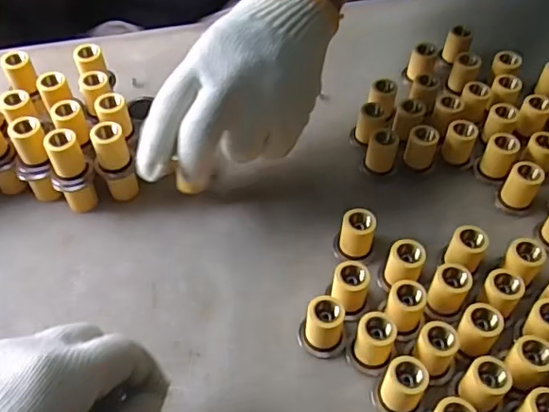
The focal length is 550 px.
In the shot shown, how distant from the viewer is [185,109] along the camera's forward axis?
349 mm

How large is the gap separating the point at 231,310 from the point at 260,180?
113 millimetres

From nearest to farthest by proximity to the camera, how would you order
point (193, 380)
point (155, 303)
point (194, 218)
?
1. point (193, 380)
2. point (155, 303)
3. point (194, 218)

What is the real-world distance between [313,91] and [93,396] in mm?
243

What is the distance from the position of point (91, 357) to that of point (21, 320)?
0.14m

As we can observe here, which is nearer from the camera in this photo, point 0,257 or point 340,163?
point 0,257

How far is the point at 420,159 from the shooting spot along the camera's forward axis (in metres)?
0.43

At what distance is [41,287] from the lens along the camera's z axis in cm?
37.5

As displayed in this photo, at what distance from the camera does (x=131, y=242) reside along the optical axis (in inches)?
15.86

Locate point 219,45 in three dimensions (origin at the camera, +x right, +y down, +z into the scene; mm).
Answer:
(-35, -102, 350)

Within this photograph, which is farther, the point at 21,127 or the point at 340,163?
the point at 340,163

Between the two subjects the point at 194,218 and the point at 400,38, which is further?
the point at 400,38

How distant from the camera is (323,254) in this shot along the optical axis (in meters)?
0.40

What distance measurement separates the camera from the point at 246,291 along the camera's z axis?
1.236ft

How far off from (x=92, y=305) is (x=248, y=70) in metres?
0.18

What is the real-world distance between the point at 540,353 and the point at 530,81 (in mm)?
268

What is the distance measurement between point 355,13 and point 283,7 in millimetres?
218

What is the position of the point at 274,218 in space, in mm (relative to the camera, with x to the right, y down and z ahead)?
(0, 10, 416)

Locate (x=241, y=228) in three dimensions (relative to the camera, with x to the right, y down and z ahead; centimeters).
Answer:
(-2.5, 1.6, 41.0)

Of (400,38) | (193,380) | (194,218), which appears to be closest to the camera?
(193,380)

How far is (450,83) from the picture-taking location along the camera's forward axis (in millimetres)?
497

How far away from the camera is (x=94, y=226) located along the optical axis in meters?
0.41

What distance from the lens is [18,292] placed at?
0.37 metres
